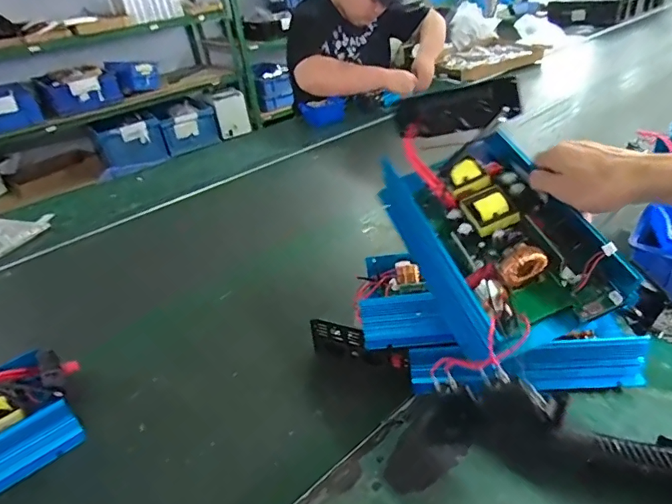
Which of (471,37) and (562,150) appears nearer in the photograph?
(562,150)

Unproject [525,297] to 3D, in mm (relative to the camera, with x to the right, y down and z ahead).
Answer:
(178, 42, 427)

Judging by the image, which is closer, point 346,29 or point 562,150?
point 562,150

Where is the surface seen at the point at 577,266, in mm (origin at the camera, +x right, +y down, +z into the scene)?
(250, 15, 470)

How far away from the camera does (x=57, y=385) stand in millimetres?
575

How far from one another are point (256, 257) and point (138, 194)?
334 mm

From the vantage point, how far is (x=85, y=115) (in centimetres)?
257.4

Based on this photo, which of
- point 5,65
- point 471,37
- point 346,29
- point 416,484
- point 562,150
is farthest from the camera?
point 5,65

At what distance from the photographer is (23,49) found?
2.288 metres

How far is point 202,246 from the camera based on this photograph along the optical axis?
125.6cm

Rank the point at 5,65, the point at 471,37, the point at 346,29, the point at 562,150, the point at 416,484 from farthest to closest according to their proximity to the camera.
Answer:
the point at 5,65 → the point at 471,37 → the point at 346,29 → the point at 416,484 → the point at 562,150

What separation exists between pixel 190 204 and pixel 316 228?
1.105ft

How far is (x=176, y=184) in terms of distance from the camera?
1.247 metres

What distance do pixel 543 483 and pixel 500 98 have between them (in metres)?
0.393

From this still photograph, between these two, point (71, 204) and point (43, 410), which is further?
point (71, 204)

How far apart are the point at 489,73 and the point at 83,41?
202.8 centimetres

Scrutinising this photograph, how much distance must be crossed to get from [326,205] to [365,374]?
75.0 cm

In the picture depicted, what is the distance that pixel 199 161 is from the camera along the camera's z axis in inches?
53.07

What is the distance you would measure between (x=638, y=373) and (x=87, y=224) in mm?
1090

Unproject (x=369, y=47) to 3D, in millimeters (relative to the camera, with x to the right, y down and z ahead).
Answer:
(119, -721, 1640)

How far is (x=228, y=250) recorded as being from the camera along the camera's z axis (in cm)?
128.1

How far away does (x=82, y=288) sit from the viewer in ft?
3.604

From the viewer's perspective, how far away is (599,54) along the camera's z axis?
238.4 centimetres
